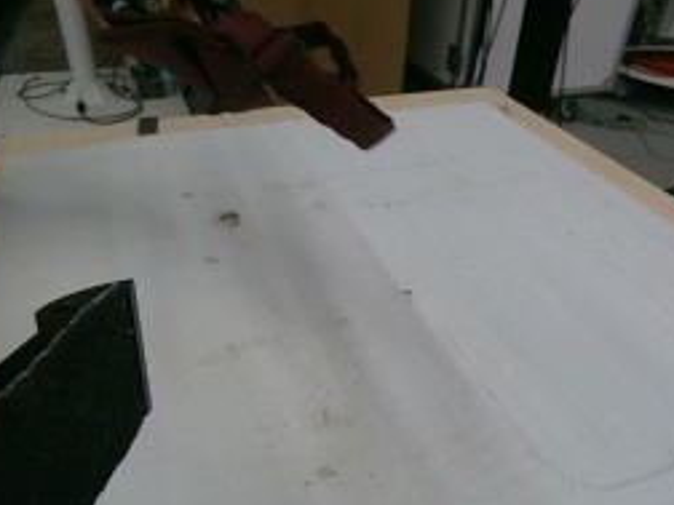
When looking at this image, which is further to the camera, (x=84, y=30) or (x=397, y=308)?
(x=84, y=30)

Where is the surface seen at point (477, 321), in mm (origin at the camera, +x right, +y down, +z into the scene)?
(87, 43, 357)

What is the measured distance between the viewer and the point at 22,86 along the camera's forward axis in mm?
2367

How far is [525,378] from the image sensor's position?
31.8 cm

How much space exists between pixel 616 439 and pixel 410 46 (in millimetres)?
2527

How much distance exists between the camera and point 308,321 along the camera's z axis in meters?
0.354

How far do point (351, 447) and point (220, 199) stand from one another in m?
0.265

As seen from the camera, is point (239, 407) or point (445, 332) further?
point (445, 332)

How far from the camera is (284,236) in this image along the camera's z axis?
43.4 cm

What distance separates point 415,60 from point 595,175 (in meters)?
2.187

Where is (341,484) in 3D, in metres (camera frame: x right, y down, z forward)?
(0.002, 0.106, 0.261)

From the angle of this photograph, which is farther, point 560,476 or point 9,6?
point 9,6

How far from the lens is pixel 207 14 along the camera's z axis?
29.6cm

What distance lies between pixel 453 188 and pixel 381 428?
27.2 centimetres

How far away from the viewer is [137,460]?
271mm

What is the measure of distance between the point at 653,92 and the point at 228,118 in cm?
286.5

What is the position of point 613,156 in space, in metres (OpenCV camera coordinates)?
(1.074, -0.373, 2.226)

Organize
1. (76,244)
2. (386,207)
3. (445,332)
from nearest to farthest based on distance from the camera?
(445,332), (76,244), (386,207)

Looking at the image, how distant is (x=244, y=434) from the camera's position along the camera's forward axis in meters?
0.284

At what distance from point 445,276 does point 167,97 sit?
2113mm

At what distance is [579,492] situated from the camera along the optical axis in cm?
25.8

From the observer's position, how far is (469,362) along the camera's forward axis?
328 millimetres

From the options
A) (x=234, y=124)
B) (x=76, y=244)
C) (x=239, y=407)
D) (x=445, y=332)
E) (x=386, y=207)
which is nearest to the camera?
(x=239, y=407)
